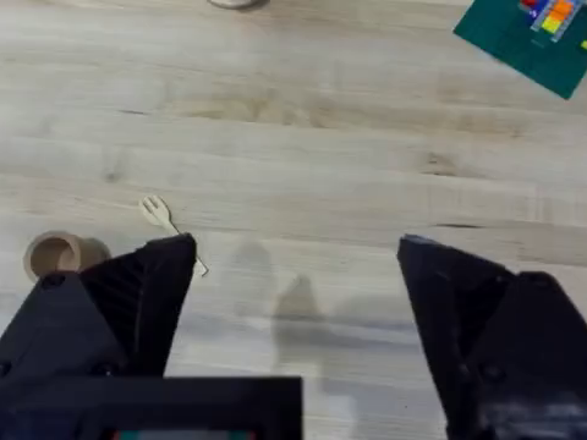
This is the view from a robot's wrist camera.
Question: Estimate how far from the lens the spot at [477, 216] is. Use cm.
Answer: The spot at [477, 216] sits about 50.9cm away.

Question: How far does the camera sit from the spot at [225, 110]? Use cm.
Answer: 53.8cm, roughly.

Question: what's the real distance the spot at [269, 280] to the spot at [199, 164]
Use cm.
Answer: My estimate is 15.9cm.

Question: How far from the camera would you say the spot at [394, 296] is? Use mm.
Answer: The camera is 494mm from the spot at [394, 296].

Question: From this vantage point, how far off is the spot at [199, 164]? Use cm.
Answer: Approximately 52.6cm.

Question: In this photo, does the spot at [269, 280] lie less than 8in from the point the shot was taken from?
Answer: no

